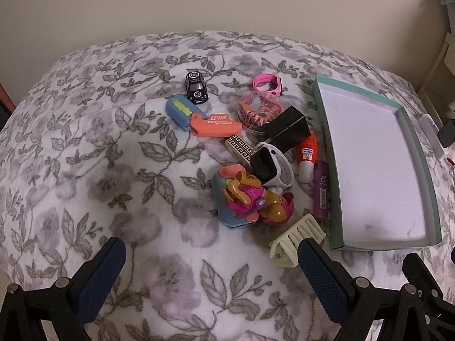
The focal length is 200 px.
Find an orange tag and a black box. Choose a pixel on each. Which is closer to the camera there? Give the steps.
Orange tag: pixel (216, 124), depth ≈ 26.5 cm
Black box: pixel (287, 128), depth ≈ 22.8 cm
Compare the depths: 22.8 < 26.5
Closer: black box
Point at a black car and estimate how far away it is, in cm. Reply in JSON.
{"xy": [197, 86], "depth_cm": 30.4}
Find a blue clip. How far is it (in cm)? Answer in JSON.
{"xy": [180, 108], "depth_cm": 29.1}
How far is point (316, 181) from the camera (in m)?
0.234
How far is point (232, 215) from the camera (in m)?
0.212
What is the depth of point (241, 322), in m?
0.175
